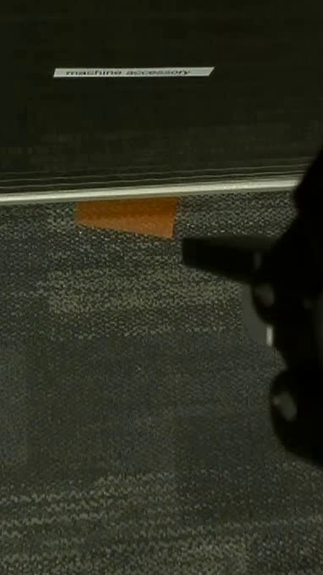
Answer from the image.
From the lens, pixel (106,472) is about 80 centimeters away.
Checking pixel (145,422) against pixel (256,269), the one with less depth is pixel (256,269).
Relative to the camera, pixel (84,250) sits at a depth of 81 centimeters.
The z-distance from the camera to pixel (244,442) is 82 centimeters.
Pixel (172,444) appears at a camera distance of 81 centimeters.
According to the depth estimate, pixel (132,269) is 82 centimeters from the camera.
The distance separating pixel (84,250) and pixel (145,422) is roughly 23 centimeters.
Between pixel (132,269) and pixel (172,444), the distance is 22 centimeters.
